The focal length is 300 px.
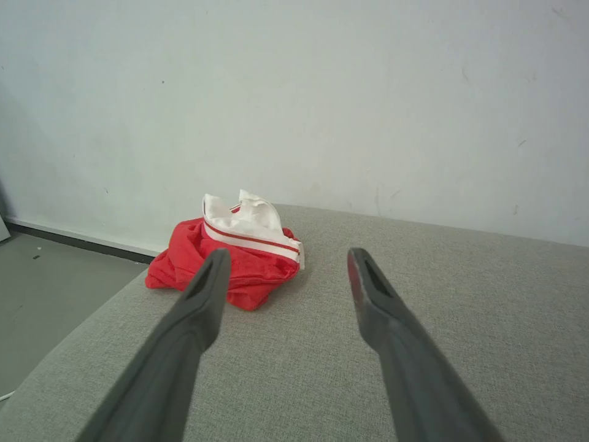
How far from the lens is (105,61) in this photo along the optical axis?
0.746m

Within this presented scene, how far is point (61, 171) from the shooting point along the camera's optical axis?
3.341 ft

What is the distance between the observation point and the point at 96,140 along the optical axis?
35.09 inches

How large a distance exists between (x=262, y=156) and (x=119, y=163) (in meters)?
0.478

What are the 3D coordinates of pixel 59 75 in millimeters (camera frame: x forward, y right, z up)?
(820, -649, 402)

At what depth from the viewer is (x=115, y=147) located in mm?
875

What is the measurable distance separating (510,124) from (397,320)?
23.64 inches

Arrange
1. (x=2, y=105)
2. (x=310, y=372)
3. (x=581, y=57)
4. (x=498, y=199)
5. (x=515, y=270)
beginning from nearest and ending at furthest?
(x=310, y=372) → (x=515, y=270) → (x=581, y=57) → (x=498, y=199) → (x=2, y=105)

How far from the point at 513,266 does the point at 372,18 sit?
0.456 meters

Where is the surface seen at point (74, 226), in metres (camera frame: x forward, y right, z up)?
(1.158, -0.835, -0.020)

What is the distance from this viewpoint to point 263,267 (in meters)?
0.325

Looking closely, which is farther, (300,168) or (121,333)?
(300,168)

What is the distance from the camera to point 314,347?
0.284 m

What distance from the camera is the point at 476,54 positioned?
0.486 meters

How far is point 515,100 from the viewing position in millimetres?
497

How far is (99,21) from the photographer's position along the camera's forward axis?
27.44 inches

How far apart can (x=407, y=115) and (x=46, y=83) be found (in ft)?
3.244

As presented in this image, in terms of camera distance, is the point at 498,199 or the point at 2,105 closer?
the point at 498,199

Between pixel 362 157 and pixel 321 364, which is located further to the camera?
pixel 362 157

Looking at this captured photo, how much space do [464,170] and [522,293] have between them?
32.0 centimetres

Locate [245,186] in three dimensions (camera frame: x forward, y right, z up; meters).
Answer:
(0.779, -0.124, 0.087)

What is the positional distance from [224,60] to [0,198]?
4.127 ft

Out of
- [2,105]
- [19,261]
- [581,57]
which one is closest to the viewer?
[581,57]
